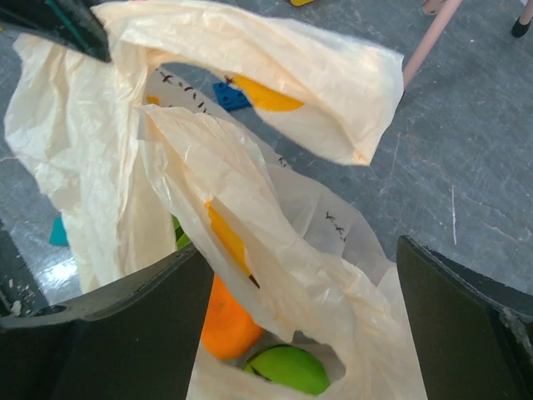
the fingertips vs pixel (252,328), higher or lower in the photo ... higher
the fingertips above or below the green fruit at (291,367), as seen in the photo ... above
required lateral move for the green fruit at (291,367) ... left
